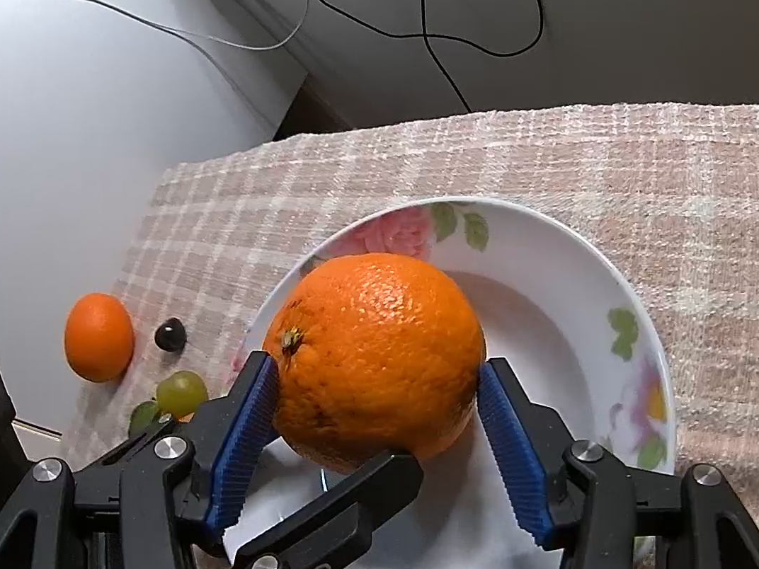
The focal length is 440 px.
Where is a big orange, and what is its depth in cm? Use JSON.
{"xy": [376, 342], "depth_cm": 10.7}
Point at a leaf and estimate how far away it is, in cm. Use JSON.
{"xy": [474, 223], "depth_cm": 15.4}
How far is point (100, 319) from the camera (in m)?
0.305
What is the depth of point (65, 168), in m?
0.390
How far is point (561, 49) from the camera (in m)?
0.444
